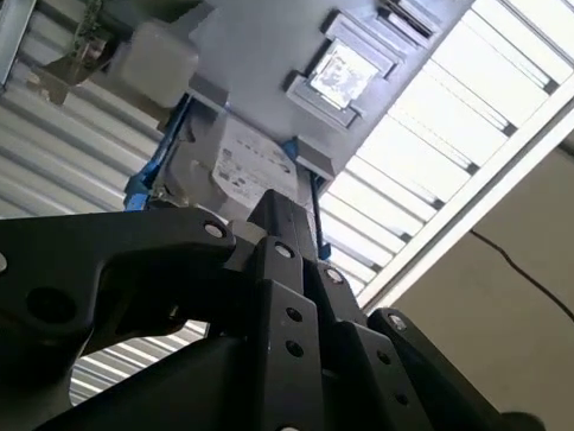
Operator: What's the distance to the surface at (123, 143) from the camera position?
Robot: Looks like 364 mm.
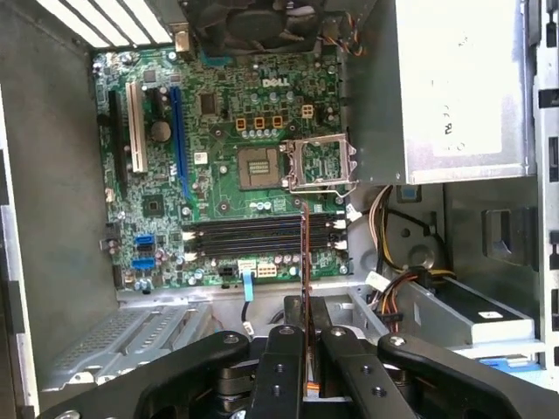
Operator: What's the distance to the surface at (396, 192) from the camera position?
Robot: Looks like 367 mm.
